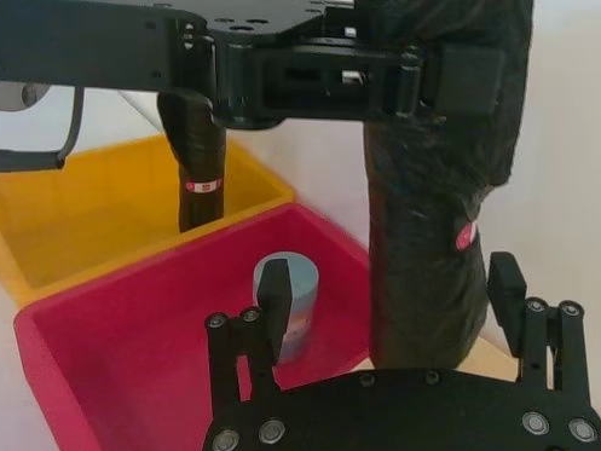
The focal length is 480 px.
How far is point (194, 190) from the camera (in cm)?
45.2
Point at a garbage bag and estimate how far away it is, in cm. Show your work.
Position in the image: (434, 167)
Edges: (367, 173), (508, 174)
Size in the image = sqrt((508 - 367)^2 + (174 - 173)^2) = 141 px
Actual size: about 4.6 cm
Distance from the camera = focal length * actual size / size in the image = 480 * 4.6 / 141 = 15.7 cm
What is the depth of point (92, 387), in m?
0.347
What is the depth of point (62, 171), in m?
0.466
